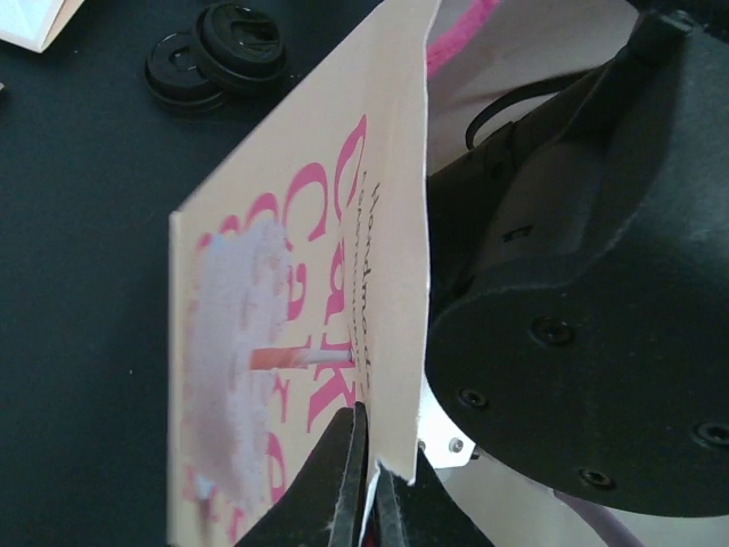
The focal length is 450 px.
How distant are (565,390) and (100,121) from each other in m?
0.479

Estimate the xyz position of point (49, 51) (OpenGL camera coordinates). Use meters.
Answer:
(-0.316, 0.223, -0.440)

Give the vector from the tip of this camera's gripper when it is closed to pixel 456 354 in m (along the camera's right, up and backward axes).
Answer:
(0.016, 0.019, 0.014)

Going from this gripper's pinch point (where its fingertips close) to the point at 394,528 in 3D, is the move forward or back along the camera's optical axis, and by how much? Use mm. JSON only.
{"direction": "back", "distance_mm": 43}

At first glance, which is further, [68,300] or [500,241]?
[68,300]

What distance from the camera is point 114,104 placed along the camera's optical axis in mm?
427

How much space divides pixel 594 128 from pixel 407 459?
7.2 centimetres

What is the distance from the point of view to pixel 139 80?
437 mm

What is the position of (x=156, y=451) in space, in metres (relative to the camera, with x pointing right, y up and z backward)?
(-0.158, -0.132, -0.334)

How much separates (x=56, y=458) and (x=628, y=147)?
407 millimetres

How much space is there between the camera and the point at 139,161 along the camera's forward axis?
1.343ft

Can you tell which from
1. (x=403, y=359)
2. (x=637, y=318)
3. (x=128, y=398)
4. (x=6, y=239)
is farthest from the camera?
(x=6, y=239)

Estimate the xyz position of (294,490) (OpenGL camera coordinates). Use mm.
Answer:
(-10, -29, -60)

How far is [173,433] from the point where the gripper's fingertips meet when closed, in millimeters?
296

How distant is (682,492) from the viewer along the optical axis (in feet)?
0.244

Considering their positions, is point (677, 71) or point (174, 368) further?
point (174, 368)

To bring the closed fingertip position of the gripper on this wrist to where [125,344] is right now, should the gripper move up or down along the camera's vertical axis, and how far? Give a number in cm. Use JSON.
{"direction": "down", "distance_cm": 2.2}

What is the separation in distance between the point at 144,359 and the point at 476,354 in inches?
13.48

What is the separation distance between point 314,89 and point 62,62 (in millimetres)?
430

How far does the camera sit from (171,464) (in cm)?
33.2

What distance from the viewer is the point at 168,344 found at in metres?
0.357

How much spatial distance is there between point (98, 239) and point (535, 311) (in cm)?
41.0

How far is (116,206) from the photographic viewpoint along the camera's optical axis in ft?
1.293

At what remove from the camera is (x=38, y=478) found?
32.4 centimetres

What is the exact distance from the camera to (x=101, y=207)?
0.393 meters

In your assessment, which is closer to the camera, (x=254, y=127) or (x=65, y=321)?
(x=65, y=321)

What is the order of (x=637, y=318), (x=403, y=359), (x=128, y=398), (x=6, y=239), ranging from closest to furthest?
(x=637, y=318), (x=403, y=359), (x=128, y=398), (x=6, y=239)
